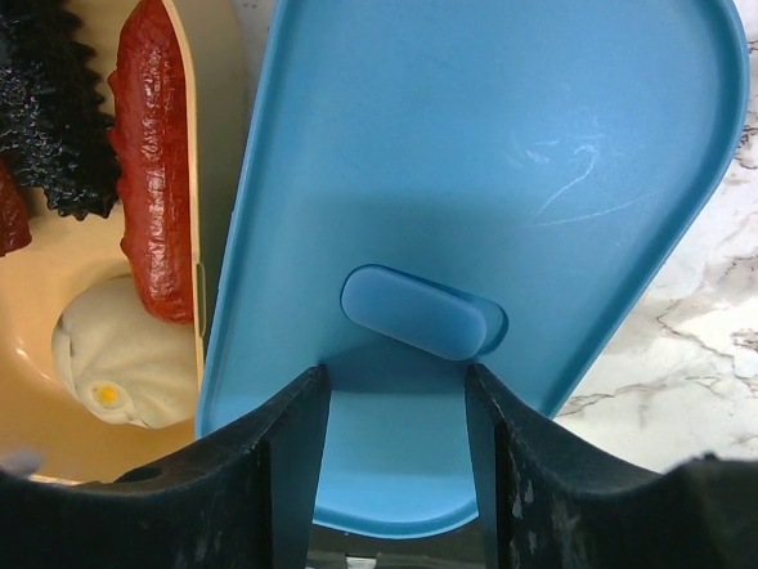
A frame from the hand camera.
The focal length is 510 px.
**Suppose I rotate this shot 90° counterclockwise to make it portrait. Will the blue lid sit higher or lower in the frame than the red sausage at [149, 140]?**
higher

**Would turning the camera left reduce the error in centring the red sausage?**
yes

